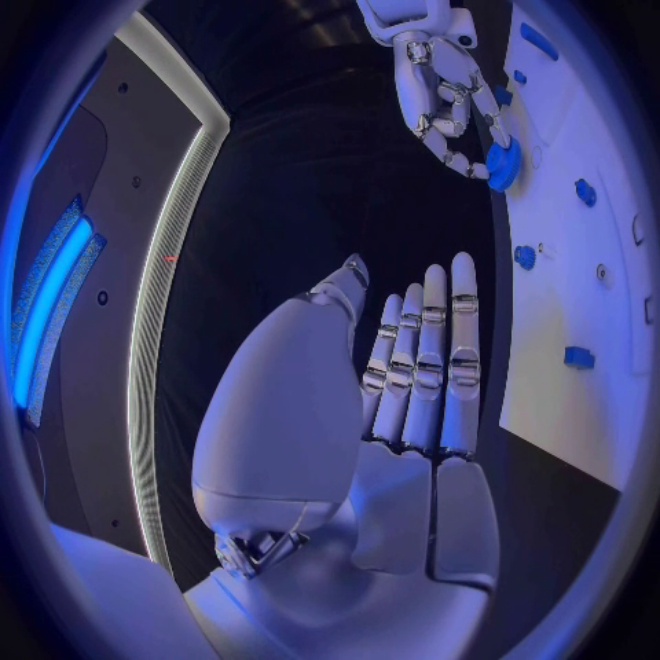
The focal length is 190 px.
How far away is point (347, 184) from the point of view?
26.59 inches

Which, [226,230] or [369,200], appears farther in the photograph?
[226,230]

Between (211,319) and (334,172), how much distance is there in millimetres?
786

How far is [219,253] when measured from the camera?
2.758 ft

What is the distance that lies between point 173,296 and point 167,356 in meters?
0.313

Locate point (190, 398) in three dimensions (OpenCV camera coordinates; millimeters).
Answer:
(-728, 273, 770)

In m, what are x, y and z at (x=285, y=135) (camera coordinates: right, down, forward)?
(-0.288, -0.952, 0.876)

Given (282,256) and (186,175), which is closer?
(282,256)

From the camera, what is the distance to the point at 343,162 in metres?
0.703

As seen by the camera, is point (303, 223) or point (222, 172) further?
point (222, 172)

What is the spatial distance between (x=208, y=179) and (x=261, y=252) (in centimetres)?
99.3

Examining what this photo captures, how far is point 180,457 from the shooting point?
73.8cm

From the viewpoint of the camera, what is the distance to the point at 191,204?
1034 mm

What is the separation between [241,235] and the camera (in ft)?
2.654

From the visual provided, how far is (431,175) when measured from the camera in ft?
1.865

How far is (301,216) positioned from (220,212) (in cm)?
60.3

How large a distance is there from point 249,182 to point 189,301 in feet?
2.111

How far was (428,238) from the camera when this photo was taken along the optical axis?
0.553 m

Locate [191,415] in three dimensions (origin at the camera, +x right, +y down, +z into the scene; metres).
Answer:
(-0.715, 0.343, 0.752)

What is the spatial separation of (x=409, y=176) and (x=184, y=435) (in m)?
1.428

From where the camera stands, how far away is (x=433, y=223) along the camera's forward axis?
551 mm
